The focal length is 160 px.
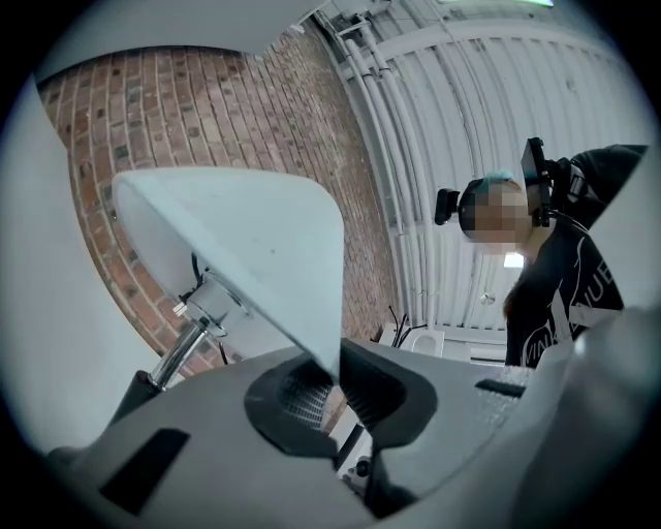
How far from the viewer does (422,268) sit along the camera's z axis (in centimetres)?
165.5

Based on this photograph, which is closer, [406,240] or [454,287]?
[406,240]

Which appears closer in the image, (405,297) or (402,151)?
(402,151)

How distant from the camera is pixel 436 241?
67.99 inches

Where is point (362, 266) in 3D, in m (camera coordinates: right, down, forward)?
(0.224, 0.029, 1.161)

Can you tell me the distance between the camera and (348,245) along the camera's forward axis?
1.01 m

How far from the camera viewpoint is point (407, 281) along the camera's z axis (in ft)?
5.92

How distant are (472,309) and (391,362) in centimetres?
279.4

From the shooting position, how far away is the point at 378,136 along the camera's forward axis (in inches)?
44.04

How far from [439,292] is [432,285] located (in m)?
0.62

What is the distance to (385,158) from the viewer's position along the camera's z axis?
1205mm

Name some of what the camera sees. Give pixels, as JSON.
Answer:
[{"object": "shade", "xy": [258, 248]}]

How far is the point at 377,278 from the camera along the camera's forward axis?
1.40 metres

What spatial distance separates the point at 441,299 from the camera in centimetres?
207.0

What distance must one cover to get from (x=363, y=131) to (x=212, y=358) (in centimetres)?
191.2

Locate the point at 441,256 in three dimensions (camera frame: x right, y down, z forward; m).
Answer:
(1.408, -0.071, 1.777)

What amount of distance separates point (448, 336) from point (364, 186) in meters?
2.64

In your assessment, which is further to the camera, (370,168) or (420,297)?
(420,297)
